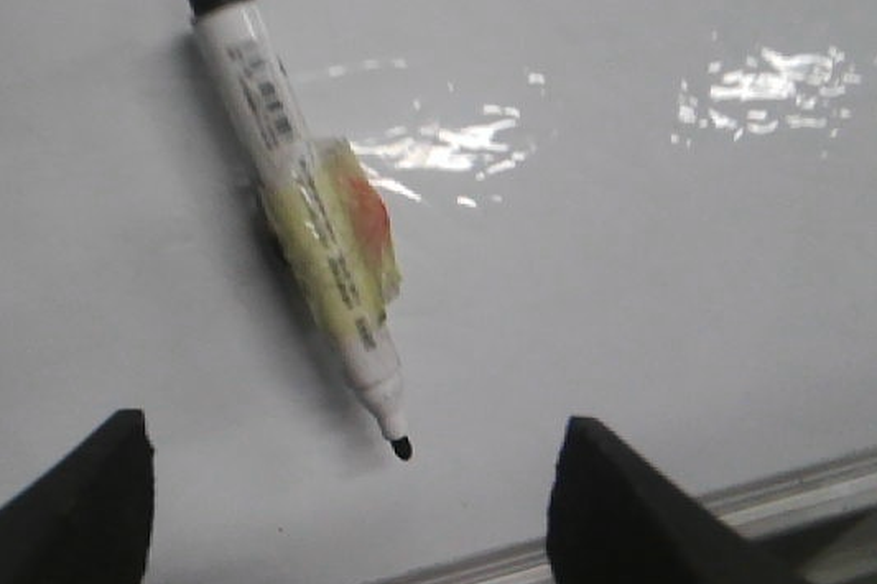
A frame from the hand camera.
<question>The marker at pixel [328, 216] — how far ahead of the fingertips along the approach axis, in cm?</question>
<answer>8.8</answer>
